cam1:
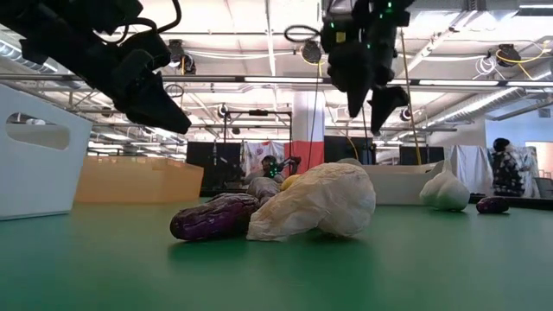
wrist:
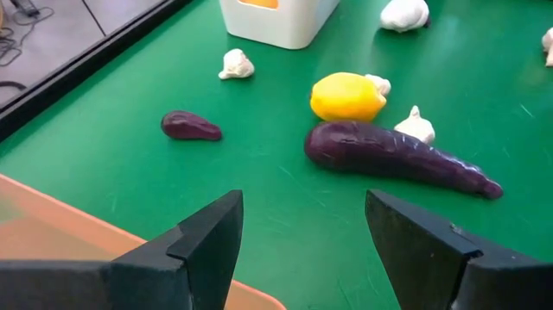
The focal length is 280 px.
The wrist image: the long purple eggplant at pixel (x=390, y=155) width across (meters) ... 0.038
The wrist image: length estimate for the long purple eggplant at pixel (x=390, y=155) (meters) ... 0.150
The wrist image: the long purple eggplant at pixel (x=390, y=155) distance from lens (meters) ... 0.230
